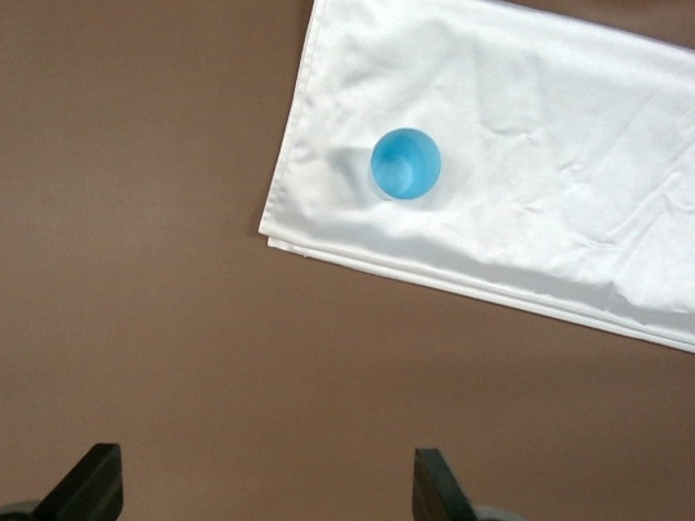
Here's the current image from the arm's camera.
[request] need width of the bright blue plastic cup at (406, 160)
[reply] 75 mm
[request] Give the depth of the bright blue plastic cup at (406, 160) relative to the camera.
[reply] 564 mm
